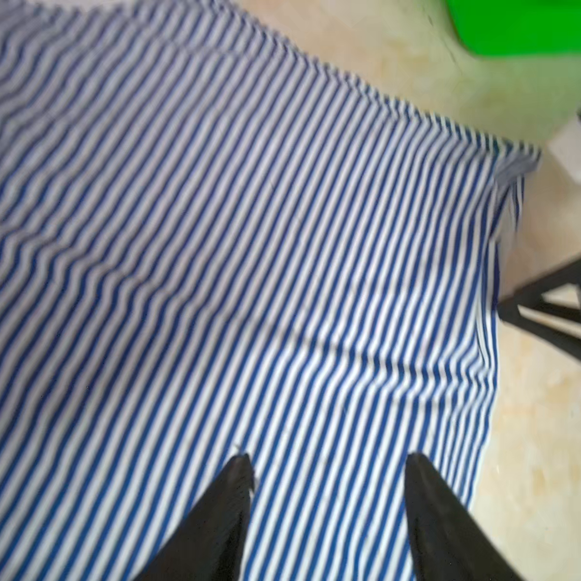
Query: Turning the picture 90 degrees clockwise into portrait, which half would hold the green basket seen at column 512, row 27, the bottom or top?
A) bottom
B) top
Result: A)
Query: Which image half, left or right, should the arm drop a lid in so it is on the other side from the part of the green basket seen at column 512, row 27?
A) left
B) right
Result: A)
